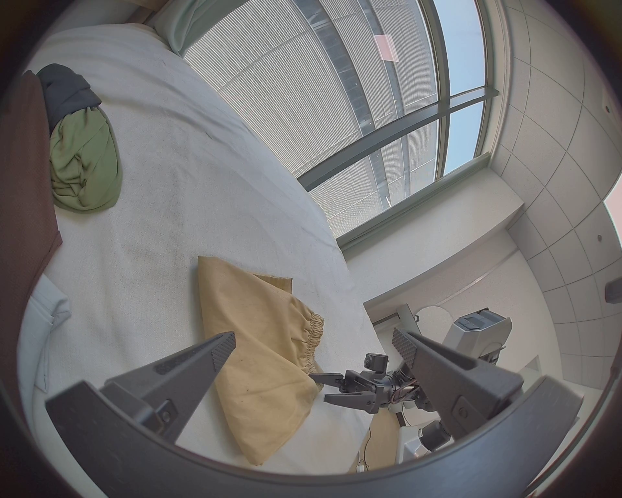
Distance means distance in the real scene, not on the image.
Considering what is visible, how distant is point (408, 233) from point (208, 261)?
219.7cm

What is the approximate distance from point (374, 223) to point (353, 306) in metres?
1.420

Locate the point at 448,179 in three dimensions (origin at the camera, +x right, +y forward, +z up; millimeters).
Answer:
(1782, 1688, 904)

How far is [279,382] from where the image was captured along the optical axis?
0.170 metres

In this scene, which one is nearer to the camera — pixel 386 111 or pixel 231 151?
pixel 231 151

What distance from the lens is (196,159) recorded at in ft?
0.933

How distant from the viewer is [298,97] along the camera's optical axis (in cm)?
88.0

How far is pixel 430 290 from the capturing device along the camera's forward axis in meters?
2.102

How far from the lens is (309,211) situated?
1070 mm

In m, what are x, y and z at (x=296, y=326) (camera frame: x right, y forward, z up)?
(-0.026, 0.281, -0.135)

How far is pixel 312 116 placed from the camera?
3.368 feet

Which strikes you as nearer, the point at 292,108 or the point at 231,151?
the point at 231,151

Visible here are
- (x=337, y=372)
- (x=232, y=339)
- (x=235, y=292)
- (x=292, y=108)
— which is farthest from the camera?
(x=292, y=108)

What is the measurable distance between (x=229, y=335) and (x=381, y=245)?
2.164m

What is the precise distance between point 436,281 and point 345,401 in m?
2.636

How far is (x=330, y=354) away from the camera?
38.6cm

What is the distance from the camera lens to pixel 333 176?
1.447m

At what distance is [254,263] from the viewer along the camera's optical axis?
0.317 meters

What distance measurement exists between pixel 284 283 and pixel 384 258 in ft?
6.245

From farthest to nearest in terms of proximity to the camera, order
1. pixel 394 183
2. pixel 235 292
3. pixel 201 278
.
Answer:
pixel 394 183 → pixel 235 292 → pixel 201 278

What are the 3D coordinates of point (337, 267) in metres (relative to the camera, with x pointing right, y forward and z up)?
(0.152, 0.954, -0.102)

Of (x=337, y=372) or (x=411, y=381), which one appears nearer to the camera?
(x=411, y=381)

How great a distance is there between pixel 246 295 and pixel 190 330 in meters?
0.083
